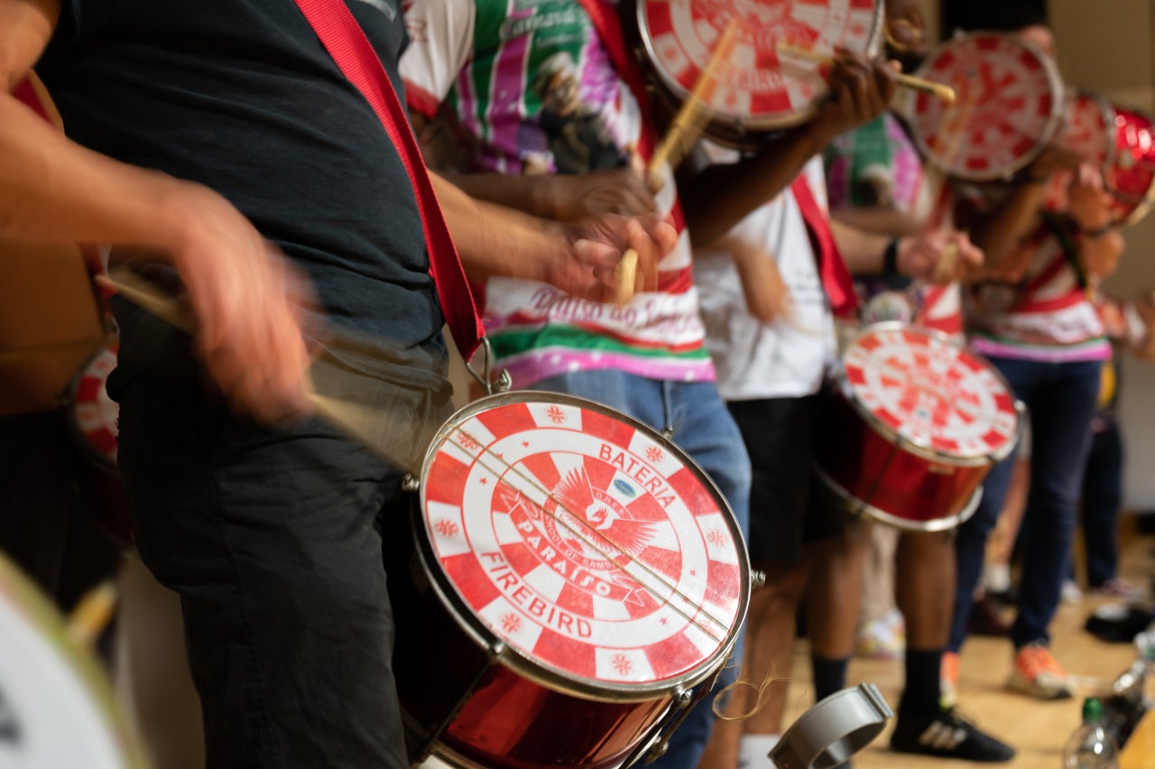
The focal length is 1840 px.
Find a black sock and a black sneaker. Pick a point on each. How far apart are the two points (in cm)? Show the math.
Black sock: pixel (922, 682), depth ~ 350.4 cm
Black sneaker: pixel (947, 738), depth ~ 345.9 cm
Offset across the image ~ 10.5 cm
Depth offset = 350.4 - 345.9 = 4.5 cm
Distance = sqrt(offset across the image**2 + depth offset**2) = sqrt(10.5**2 + 4.5**2) = 11.4 cm
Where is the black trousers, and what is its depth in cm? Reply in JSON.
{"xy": [275, 569], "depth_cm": 190.7}
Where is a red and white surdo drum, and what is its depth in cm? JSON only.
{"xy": [558, 586], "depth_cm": 205.6}
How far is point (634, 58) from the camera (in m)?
2.61
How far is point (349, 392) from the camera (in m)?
1.98
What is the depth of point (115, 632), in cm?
281.5
